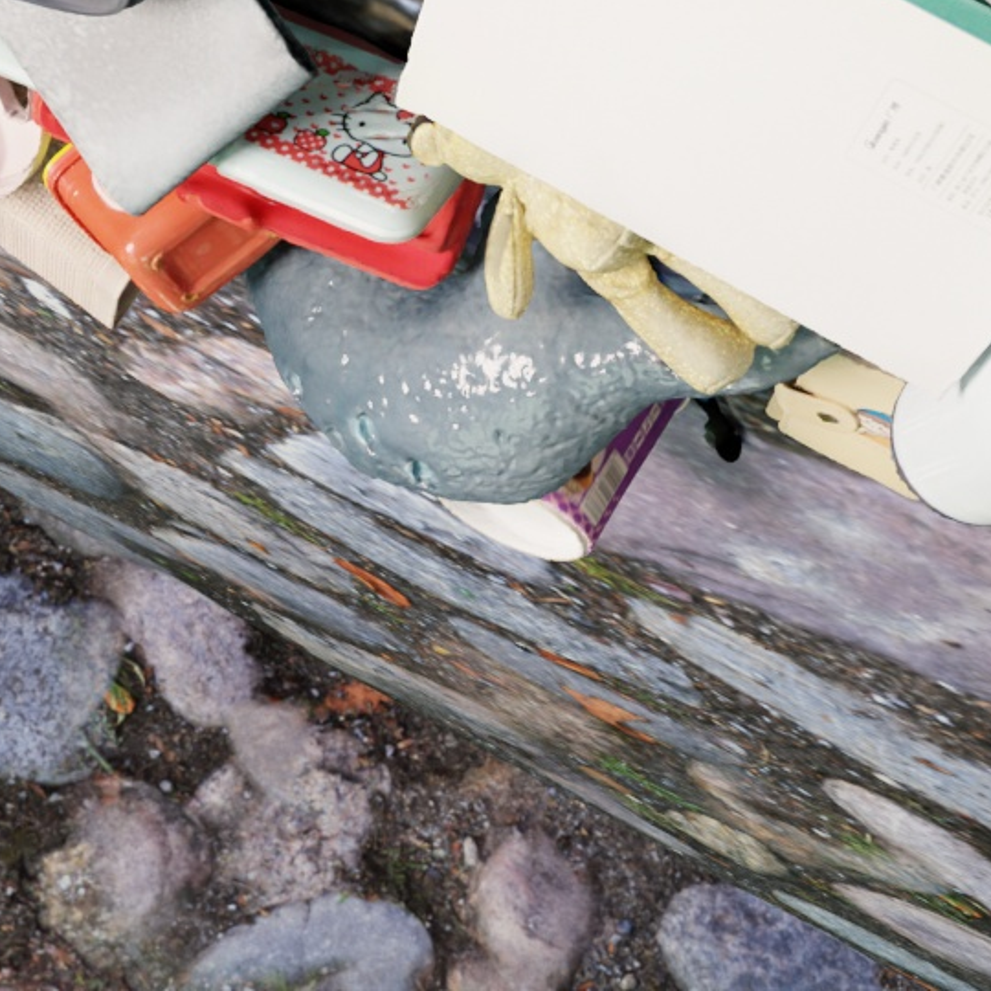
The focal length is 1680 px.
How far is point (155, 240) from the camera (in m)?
0.726
